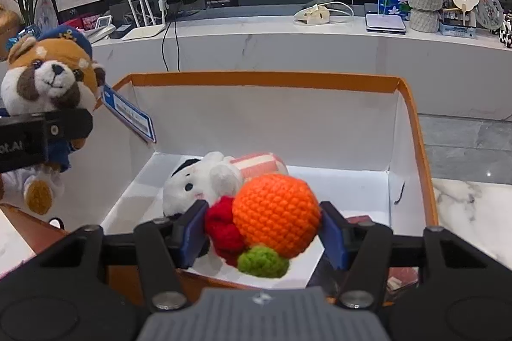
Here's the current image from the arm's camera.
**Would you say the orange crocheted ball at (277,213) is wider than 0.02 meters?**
Yes.

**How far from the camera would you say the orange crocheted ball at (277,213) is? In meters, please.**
0.118 meters.

